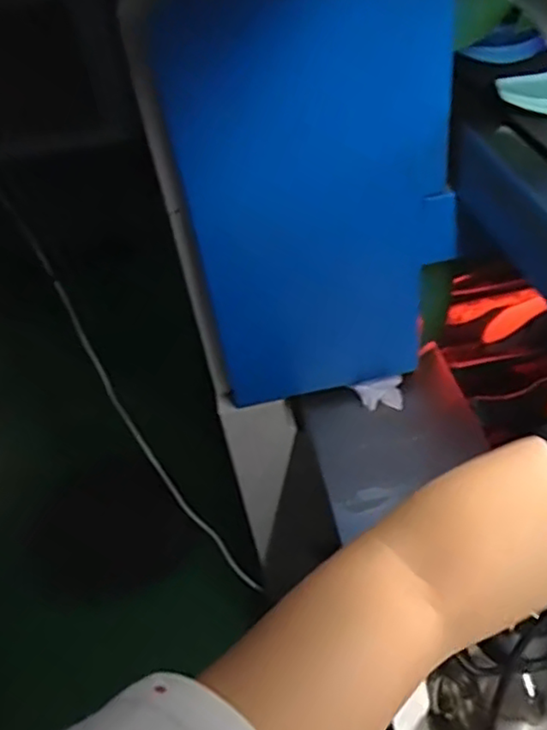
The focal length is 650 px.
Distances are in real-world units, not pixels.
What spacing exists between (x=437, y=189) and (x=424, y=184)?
0.018 meters

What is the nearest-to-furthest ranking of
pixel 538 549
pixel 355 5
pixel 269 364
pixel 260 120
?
pixel 538 549
pixel 355 5
pixel 260 120
pixel 269 364

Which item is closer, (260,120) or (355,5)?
(355,5)

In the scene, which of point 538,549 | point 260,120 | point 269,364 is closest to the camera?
point 538,549

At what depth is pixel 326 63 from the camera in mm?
677

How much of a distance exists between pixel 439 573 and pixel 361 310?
678 mm

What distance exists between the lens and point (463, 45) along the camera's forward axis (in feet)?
2.423

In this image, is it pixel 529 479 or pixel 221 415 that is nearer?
pixel 529 479

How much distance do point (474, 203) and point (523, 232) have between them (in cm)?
14.0

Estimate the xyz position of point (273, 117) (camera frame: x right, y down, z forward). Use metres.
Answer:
(0.001, -0.272, 0.712)

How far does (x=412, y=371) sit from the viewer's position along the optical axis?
1.013m

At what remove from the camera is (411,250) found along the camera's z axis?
86.1 centimetres

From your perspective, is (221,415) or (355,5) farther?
(221,415)

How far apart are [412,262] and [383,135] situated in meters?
0.190

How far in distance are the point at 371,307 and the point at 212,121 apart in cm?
36.5

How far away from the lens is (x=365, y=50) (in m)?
0.672

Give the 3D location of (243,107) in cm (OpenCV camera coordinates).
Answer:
(-3.1, -27.5, 69.3)

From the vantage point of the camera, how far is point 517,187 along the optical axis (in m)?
0.624

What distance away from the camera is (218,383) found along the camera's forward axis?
39.91 inches

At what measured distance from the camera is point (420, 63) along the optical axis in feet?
2.258

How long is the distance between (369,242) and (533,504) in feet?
2.024

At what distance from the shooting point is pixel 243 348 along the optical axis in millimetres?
972

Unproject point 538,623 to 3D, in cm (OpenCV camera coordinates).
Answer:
(21.5, 20.8, 52.4)
